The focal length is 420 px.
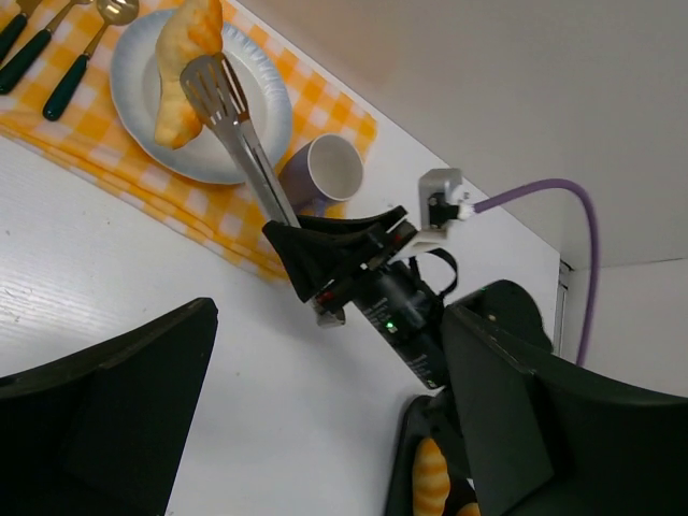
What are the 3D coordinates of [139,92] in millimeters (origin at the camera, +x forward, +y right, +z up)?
(443, -217, 179)

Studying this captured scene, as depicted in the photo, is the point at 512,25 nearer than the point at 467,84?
Yes

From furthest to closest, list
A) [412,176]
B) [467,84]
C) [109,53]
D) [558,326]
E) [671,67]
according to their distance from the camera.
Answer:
[558,326] > [412,176] > [467,84] > [671,67] > [109,53]

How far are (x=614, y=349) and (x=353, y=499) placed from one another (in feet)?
2.253

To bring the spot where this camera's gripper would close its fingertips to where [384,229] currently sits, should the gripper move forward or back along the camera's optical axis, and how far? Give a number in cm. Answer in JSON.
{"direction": "forward", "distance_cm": 21.8}

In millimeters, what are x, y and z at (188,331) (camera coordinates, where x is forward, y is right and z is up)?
(123, -45, -20)

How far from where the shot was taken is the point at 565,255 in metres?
1.001

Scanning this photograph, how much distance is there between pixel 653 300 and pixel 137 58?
1.035m

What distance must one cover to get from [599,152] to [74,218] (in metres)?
0.719

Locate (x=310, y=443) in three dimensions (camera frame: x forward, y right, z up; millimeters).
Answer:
(545, -44, -235)

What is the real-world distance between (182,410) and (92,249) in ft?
1.245

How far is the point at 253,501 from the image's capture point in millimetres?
491

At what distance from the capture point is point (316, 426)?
55.4 centimetres

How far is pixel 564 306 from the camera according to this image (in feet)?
3.380

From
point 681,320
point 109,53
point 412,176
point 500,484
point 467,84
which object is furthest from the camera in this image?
point 681,320

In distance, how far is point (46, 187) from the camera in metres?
0.412

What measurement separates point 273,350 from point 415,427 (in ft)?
0.885

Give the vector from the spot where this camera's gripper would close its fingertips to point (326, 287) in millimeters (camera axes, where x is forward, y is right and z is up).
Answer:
(220, -9, -6)

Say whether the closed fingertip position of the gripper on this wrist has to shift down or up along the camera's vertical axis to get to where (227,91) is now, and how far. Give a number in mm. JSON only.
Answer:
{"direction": "up", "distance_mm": 162}

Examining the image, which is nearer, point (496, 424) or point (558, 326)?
point (496, 424)

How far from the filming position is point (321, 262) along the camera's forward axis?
1.201 ft

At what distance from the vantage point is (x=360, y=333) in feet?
2.030

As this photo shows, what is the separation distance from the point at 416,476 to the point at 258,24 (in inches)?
26.96

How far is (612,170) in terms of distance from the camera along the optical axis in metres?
0.682

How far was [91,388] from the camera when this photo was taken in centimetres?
7.5

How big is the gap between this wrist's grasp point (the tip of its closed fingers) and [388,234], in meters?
0.194
